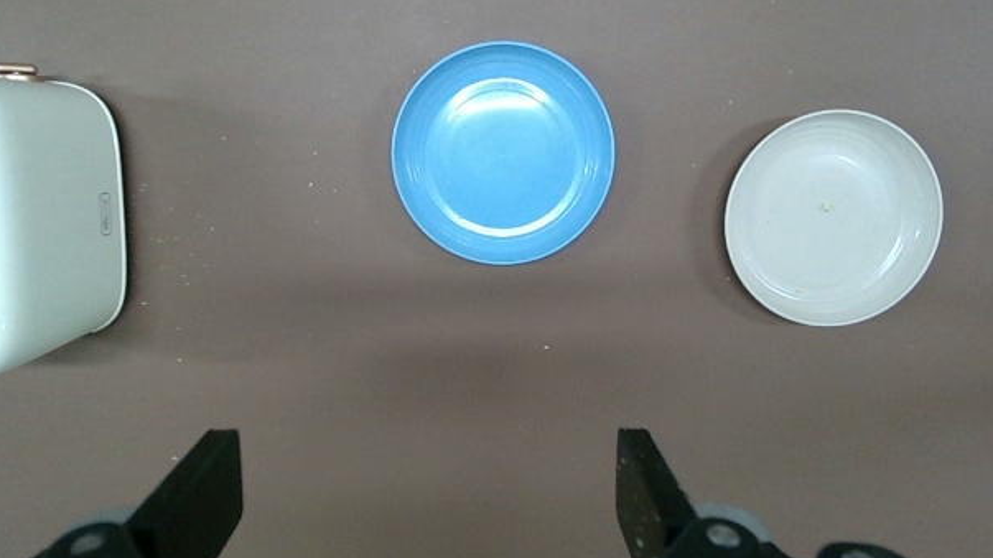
Give the fingertip-relative position of the white toaster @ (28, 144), gripper frame. Measure in meters. Answer in JSON. Positive means left and up and forward. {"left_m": 0.316, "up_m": 0.078, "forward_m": 0.308}
How far ahead, along the approach direction, is the blue plate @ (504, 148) from the gripper fingers? Measure in meters. Answer in JSON. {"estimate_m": 0.429}
gripper axis vs the blue plate: inside 0.05 metres? Answer in JSON. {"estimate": false}
